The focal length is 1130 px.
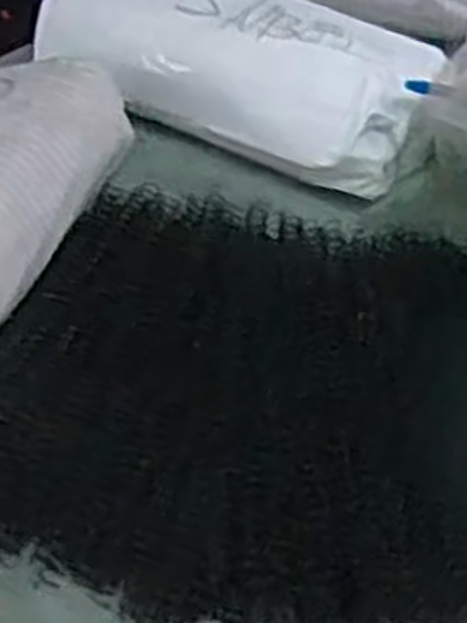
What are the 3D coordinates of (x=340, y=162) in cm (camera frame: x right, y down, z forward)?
(6.7, -9.2, 70.0)

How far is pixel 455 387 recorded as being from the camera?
59.5 cm

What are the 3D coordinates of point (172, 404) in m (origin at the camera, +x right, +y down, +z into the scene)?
(-0.032, 0.049, 0.590)

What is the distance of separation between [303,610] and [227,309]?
0.578 feet

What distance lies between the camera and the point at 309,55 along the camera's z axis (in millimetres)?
718

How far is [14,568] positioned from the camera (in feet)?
1.813

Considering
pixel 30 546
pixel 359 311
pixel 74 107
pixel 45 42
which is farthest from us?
pixel 45 42

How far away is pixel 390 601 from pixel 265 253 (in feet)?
0.700

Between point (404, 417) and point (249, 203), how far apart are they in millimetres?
172

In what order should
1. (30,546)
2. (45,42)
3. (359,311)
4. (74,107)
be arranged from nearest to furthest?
(30,546), (359,311), (74,107), (45,42)

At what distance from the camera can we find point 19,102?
0.685 meters

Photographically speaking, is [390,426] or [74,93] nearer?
[390,426]

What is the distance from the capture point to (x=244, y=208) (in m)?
0.679

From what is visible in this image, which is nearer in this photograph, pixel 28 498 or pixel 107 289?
pixel 28 498

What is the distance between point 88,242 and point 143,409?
0.121 meters

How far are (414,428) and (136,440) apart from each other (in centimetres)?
14.4

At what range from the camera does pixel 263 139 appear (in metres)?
0.726

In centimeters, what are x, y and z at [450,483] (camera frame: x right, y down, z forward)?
(11.0, 8.7, 56.6)

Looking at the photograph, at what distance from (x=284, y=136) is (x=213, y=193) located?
0.066m

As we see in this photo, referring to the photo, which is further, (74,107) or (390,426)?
(74,107)

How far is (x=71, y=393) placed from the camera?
0.596 metres

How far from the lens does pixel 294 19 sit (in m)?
0.736

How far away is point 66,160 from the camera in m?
0.664
